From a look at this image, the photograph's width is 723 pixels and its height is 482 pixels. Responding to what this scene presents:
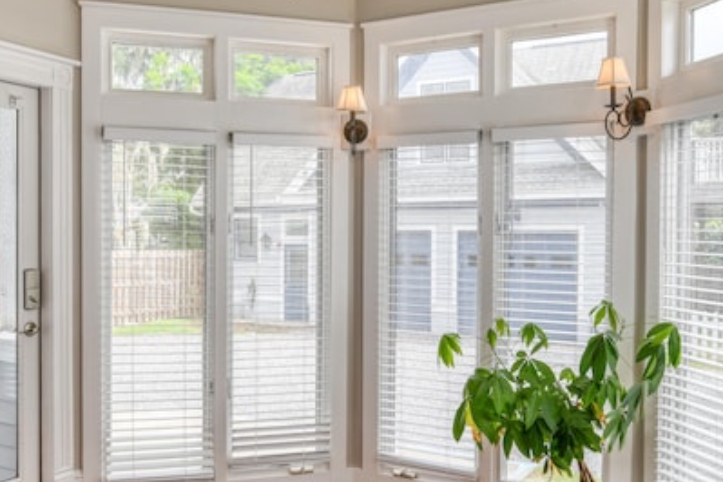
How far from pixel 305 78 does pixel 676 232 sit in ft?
6.97

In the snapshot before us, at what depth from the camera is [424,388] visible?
396 centimetres

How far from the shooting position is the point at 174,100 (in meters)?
3.81

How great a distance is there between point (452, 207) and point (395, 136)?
0.51m

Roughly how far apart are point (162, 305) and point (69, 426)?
768 millimetres

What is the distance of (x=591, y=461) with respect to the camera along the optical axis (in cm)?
363

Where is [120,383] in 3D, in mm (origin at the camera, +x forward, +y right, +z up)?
(3758, -1277, -753)

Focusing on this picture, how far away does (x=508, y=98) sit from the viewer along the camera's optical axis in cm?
372

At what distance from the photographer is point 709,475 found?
9.98 ft

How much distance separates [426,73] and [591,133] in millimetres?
986

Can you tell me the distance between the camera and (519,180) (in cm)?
370

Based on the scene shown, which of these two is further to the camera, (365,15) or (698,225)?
(365,15)

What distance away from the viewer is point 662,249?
3318 millimetres

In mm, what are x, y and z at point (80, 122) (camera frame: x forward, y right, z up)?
(3686, -1458, 615)

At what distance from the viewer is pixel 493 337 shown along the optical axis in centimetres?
344

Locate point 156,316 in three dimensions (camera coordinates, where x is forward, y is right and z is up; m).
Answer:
(3.80, -1.10, -0.40)

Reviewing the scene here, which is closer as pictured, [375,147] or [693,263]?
[693,263]

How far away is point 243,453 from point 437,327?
50.3 inches

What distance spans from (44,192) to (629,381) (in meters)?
3.01

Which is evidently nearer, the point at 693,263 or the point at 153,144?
the point at 693,263

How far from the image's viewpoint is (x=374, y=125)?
406cm
